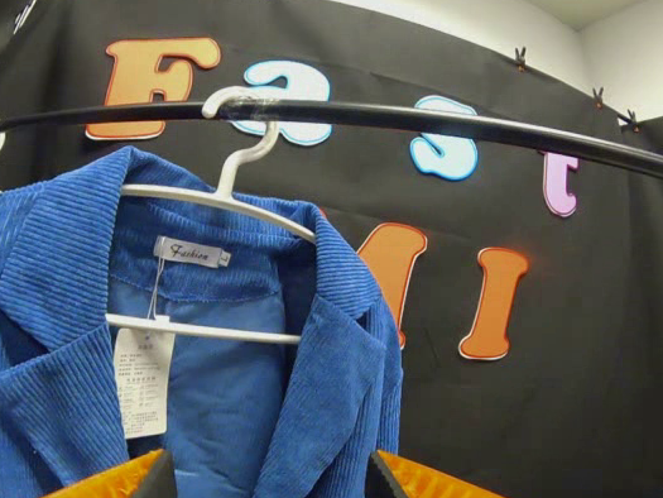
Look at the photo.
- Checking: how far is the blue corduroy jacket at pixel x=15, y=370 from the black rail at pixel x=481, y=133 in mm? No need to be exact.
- around 313mm
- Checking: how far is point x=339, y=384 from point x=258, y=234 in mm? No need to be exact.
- around 146mm
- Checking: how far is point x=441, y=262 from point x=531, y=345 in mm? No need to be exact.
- around 308mm
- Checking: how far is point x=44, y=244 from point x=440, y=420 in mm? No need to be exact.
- around 841mm
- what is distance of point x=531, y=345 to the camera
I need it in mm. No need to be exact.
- around 812mm
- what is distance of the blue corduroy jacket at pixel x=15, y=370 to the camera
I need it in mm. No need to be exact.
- around 160mm
